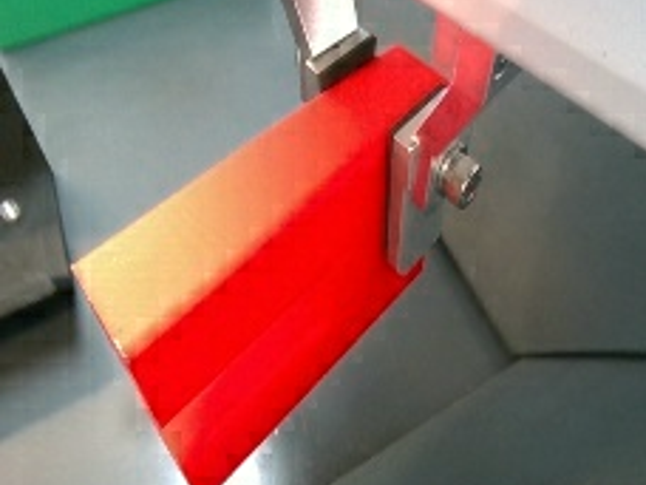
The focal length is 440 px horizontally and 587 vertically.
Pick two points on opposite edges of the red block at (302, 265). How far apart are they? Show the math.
Actual size ≈ 6.4 cm
Opposite edges: (229, 160), (354, 339)
Apparent size = √((354 − 229)² + (339 − 160)²) = 218 px
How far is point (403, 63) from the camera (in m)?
0.143
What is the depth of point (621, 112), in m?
0.063
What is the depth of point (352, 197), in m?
0.125
